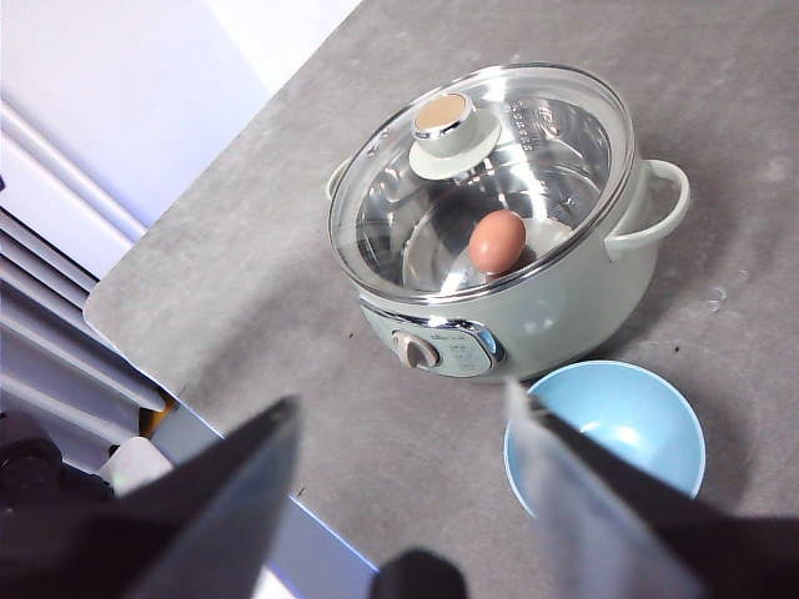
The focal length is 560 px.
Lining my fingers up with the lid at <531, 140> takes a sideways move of 10.0 cm to the right.
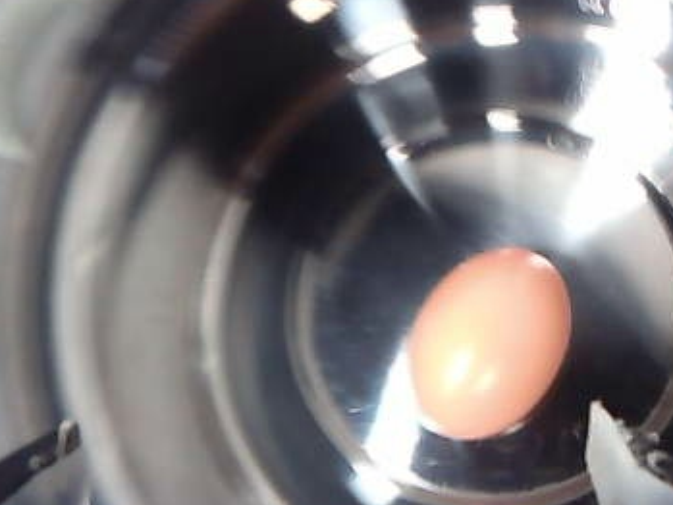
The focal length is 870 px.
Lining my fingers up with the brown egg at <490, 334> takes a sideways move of 4.0 cm to the right.
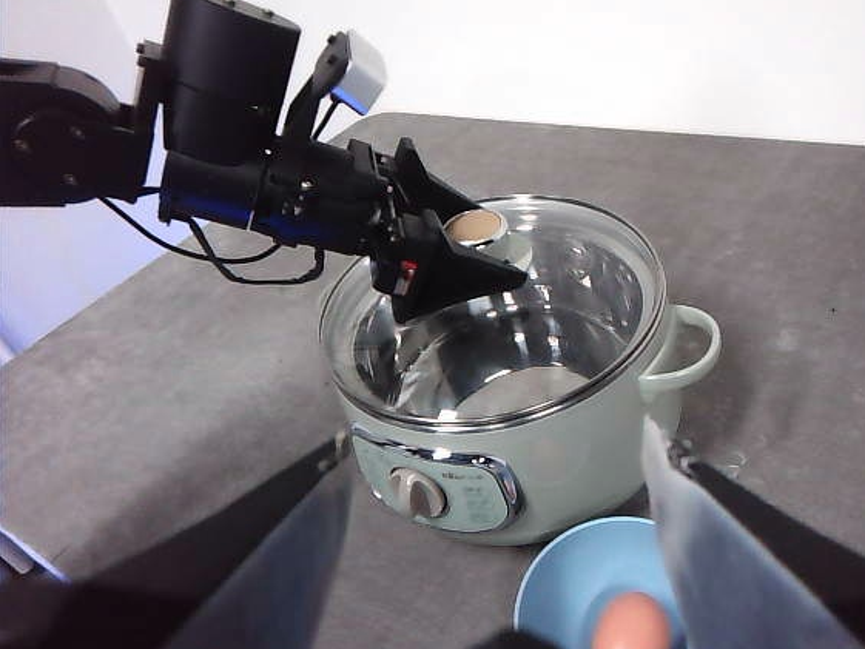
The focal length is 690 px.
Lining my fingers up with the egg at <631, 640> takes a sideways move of 6.9 cm to the right.
